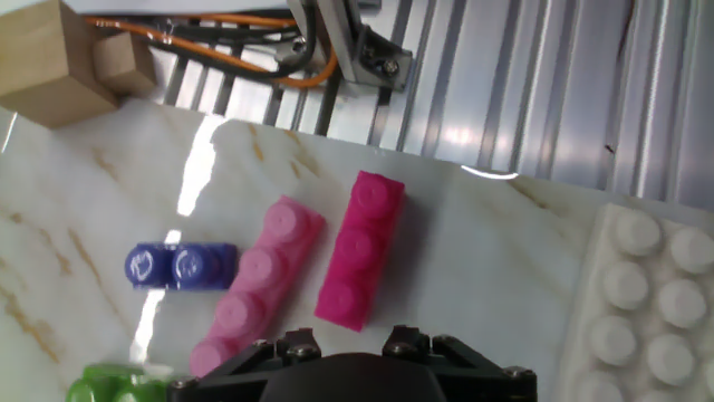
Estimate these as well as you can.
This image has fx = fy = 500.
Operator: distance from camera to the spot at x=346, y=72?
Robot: 0.356 m
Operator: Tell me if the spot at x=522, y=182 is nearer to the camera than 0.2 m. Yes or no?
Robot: no
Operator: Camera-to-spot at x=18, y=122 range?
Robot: 0.394 m
